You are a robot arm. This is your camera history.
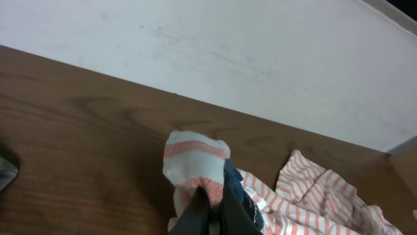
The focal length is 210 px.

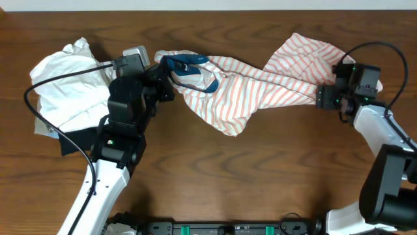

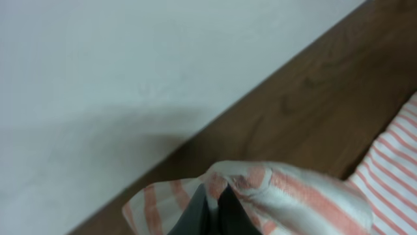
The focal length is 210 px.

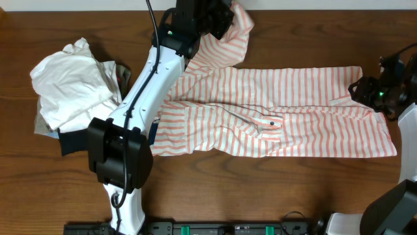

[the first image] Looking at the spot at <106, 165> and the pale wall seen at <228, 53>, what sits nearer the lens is the spot at <106, 165>.
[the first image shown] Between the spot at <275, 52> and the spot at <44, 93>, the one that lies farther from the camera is the spot at <275, 52>.
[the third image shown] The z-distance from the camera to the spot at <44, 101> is twenty-three centimetres.
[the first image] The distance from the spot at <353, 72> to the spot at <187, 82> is forty-three centimetres.
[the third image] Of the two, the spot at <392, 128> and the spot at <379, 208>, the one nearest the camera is the spot at <379, 208>.
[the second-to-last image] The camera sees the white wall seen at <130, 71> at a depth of twenty-eight centimetres.
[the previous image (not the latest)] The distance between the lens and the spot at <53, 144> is twenty-six centimetres.
